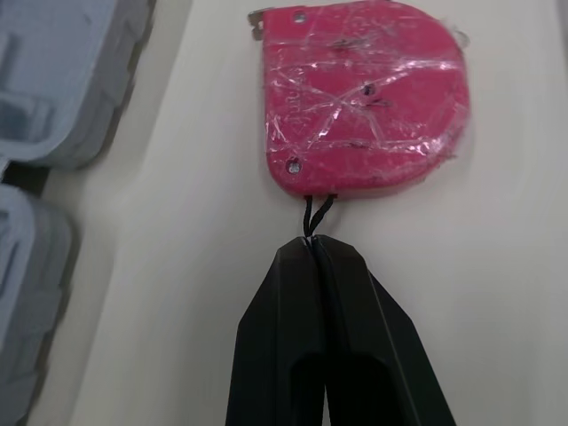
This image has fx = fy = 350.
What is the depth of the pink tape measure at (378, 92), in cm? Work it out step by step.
True span ≈ 5.8 cm
Edge pixels: (265, 107), (467, 82)
Span in the image = √((467 − 265)² + (107 − 82)²) = 204 px
Depth = focal length × true span ÷ span in the image = 350 × 5.8 ÷ 204 = 10.0 cm
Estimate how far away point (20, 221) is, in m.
0.097
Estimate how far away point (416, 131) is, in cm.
9.5
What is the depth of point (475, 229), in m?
0.102
